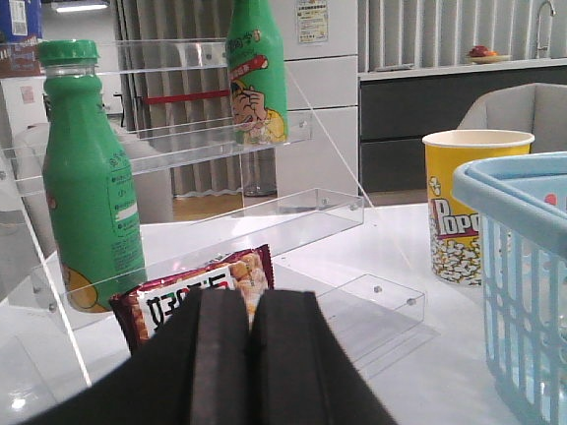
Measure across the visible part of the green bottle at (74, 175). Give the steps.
Physical size ≈ 6.5 cm
Opposite edges: (43, 181), (131, 167)
Apparent size = √((131 - 43)² + (181 - 167)²) = 89 px
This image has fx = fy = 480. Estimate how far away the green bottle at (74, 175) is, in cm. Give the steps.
Distance from the camera = focal length × physical size / apparent size = 480 × 6.5 / 89 = 35.1 cm
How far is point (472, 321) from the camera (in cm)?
52.1
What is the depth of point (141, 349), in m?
0.089
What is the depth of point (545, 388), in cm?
33.1
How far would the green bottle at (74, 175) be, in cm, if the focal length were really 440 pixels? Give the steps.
Distance from the camera = focal length × physical size / apparent size = 440 × 6.5 / 89 = 32.1 cm
